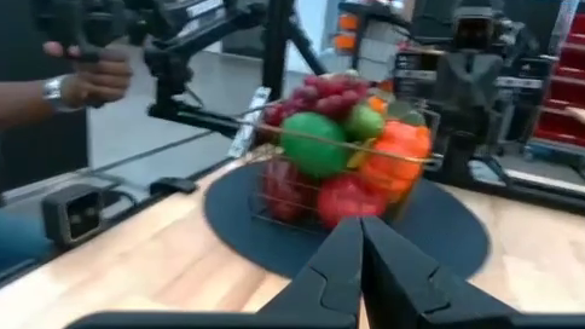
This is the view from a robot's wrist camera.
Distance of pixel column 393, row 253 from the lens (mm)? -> About 78 millimetres
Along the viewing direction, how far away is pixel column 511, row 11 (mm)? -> About 3724 millimetres
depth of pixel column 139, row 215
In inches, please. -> About 18.1 inches
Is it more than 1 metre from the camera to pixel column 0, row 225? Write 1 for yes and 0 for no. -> 0
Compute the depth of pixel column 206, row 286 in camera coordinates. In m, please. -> About 0.354 metres
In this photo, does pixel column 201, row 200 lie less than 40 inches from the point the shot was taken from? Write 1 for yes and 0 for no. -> 1
